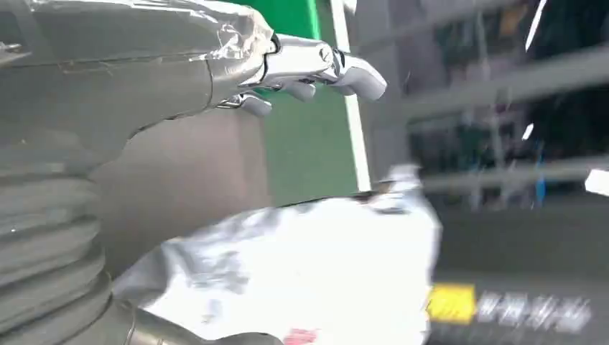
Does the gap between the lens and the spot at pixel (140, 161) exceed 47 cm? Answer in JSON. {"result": false}
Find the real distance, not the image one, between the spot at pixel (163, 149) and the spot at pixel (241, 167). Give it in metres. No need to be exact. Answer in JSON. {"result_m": 0.09}
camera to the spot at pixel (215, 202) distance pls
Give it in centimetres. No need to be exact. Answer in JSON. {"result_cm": 27}
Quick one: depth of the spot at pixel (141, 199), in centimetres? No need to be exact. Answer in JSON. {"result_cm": 21}
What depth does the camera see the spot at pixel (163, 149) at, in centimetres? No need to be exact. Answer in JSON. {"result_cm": 23}
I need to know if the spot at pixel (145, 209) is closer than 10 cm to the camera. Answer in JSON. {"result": false}
